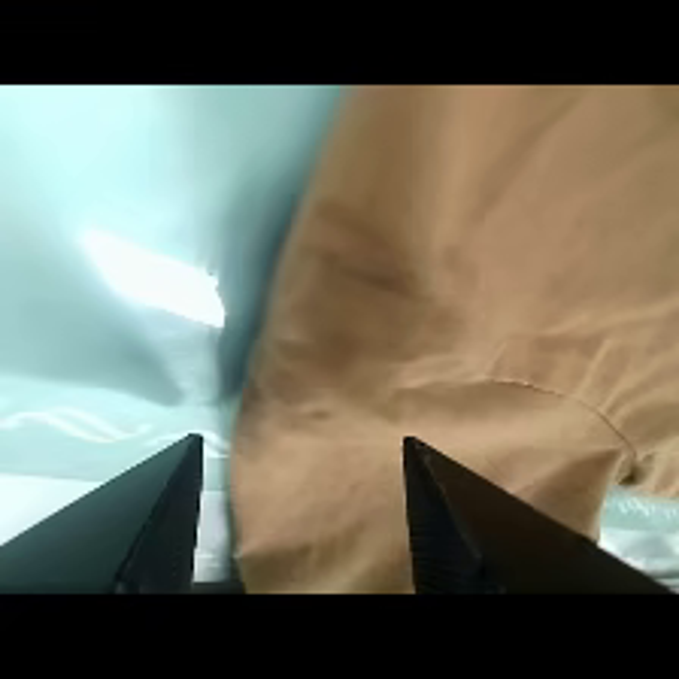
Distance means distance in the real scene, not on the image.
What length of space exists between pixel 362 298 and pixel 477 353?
49 mm

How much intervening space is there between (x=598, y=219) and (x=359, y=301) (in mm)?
69

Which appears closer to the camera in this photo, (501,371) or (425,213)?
(425,213)

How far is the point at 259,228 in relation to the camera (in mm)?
147

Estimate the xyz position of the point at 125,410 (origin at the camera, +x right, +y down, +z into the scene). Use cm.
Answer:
(-4.5, 1.4, 17.2)

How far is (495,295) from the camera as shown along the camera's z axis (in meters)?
0.20

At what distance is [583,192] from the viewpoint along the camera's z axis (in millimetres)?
179

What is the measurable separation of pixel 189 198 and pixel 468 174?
6.2 cm

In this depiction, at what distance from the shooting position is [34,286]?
5.37 inches

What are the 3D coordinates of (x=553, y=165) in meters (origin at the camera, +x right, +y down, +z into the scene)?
(0.054, -0.043, 0.167)

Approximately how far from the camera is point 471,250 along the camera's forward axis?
0.18m

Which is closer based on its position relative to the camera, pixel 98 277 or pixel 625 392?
pixel 98 277

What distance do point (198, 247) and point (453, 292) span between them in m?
0.07

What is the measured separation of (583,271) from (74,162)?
142 millimetres

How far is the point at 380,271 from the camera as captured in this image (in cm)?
16.8

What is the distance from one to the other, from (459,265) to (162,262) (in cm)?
7.4

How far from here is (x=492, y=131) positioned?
0.15 metres

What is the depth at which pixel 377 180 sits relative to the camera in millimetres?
148

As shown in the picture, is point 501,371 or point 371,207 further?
point 501,371

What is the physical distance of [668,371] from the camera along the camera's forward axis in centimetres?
25.7

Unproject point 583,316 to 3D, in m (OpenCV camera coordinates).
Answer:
(0.080, -0.010, 0.219)
